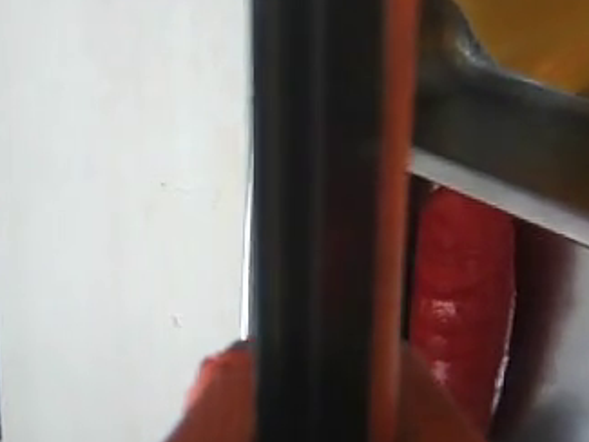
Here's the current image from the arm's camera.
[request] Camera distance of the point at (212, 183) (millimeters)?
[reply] I'd say 369 mm.
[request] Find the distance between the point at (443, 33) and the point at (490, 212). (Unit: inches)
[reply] About 1.9 in apart.
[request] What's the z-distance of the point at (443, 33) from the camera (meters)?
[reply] Depth: 0.232 m.
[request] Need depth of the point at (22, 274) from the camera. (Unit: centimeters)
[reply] 55.8 cm.
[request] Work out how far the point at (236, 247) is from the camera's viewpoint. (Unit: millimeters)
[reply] I'd say 365 mm.
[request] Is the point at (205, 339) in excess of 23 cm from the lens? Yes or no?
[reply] yes
